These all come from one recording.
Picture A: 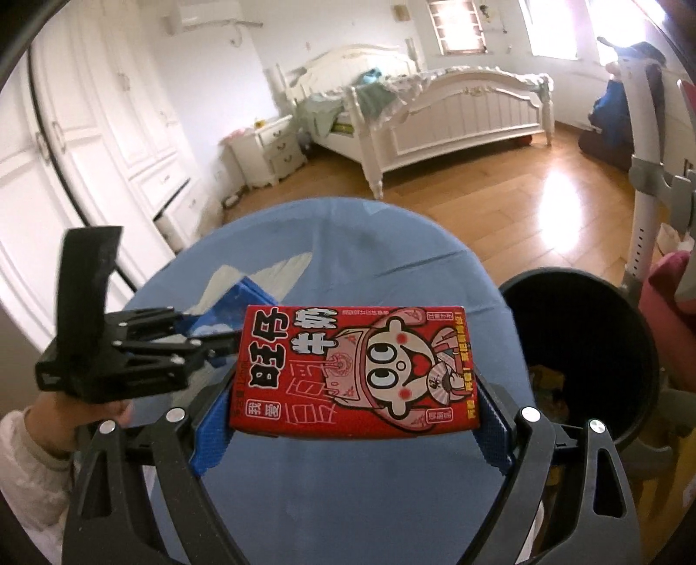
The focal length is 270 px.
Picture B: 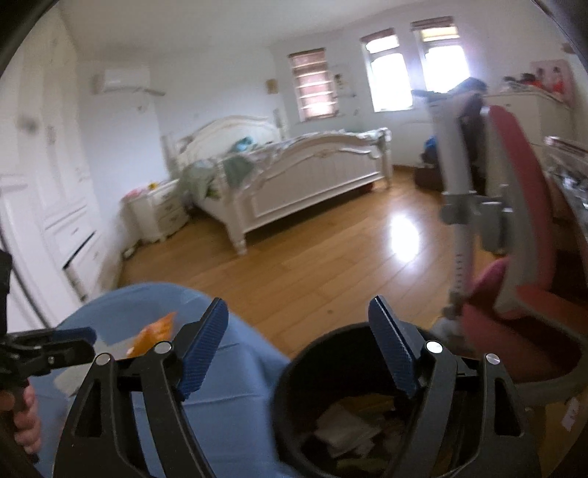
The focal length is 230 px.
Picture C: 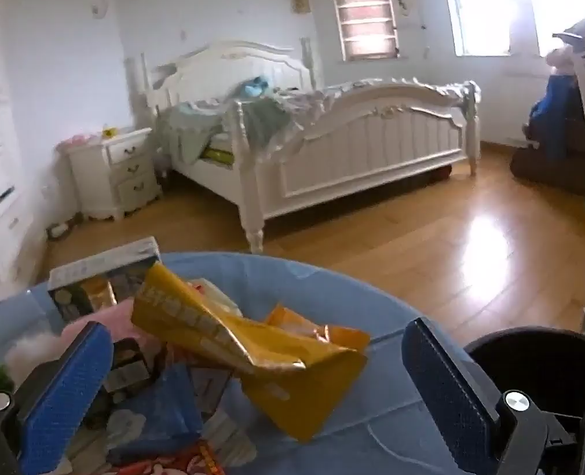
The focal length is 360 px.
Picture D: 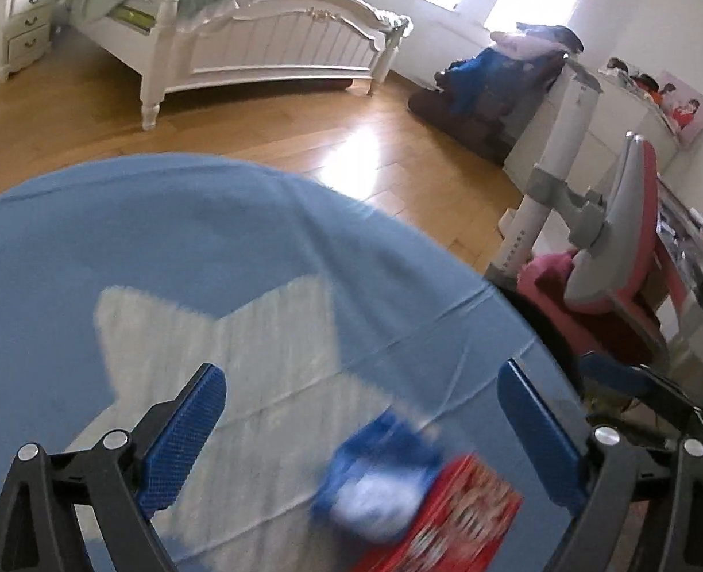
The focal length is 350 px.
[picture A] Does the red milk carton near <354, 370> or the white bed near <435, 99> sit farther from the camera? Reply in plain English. The white bed is deeper.
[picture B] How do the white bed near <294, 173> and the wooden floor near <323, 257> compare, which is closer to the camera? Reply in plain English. The wooden floor is closer.
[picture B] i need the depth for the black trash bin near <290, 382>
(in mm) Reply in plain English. 307 millimetres.
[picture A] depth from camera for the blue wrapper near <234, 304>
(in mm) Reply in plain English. 189 millimetres, roughly.
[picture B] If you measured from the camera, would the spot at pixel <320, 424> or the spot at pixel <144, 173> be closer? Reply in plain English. Closer: the spot at pixel <320, 424>
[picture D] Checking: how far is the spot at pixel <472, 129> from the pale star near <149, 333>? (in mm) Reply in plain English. Looks like 2700 millimetres.
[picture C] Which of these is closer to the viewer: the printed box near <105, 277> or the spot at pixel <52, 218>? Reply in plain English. The printed box near <105, 277> is nearer.
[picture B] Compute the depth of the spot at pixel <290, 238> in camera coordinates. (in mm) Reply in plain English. Approximately 1725 millimetres.
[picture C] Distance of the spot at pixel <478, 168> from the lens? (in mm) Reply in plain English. The camera is 2648 millimetres from the spot at pixel <478, 168>.
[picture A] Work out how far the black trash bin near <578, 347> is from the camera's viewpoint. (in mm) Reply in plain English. The depth is 339 millimetres.
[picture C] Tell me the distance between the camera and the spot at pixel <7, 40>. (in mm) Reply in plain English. It's about 1645 millimetres away.
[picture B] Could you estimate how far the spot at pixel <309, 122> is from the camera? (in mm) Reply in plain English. 3644 millimetres.
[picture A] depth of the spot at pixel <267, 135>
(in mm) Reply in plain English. That's 2161 millimetres.
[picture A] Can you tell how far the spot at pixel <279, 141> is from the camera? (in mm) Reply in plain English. The depth is 2295 millimetres.
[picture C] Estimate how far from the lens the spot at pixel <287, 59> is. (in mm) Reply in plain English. I'd estimate 3585 millimetres.
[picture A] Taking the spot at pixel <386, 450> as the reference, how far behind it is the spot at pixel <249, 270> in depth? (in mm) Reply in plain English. About 190 millimetres further away.
